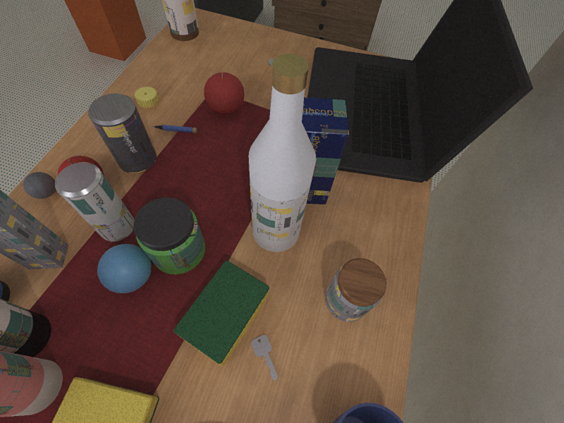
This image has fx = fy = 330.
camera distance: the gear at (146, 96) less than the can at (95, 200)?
No.
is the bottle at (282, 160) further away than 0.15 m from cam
Yes.
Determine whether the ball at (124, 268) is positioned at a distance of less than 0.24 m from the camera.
No.
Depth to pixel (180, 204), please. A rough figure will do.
About 0.43 m.
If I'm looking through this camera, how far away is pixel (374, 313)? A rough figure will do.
About 0.47 m.
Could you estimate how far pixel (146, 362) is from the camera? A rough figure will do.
About 0.42 m.
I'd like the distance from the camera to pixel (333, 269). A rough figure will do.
About 0.50 m.
